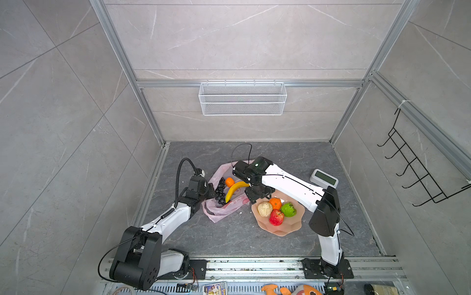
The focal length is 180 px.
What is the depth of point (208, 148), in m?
1.20
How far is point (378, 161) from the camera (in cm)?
89.7
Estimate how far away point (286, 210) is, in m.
0.84
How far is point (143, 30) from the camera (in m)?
0.77
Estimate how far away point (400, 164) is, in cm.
76.3
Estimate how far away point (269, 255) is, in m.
0.80
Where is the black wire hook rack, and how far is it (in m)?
(424, 176), 0.636 m
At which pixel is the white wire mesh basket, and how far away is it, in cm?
(215, 100), 90.1 cm
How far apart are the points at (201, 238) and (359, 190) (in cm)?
91.2
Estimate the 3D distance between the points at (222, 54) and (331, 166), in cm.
88.4
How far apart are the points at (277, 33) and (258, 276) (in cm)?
103.1
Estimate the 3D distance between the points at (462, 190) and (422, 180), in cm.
12.6
